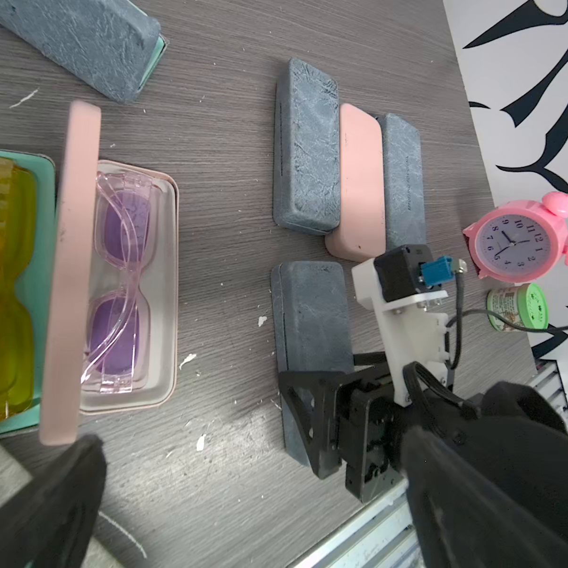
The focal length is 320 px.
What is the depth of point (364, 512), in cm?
31.4
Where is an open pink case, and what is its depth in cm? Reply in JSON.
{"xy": [165, 296], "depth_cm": 25.1}
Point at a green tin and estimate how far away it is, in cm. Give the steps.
Pixel: (516, 306)
Edges: (490, 313), (546, 305)
Size in pixels = √((546 - 490)² + (313 - 305)²) = 57 px
Actual size ≈ 7.9 cm
Depth = focal length × actual size / size in pixels = 320 × 7.9 / 57 = 44.4 cm
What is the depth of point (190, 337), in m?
0.26
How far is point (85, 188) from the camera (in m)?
0.16
